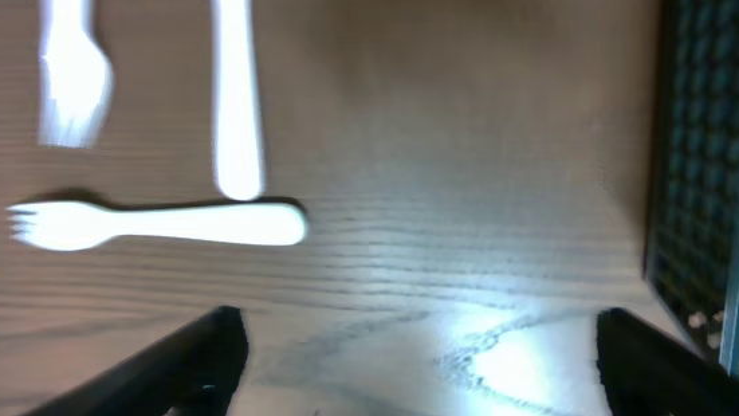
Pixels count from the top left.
(1) Does dragging the white handle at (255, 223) rightward take it away from the middle of the image?
Solution: no
(2) Swinging the camera left or right: which one points it more at the white handle?
Solution: left
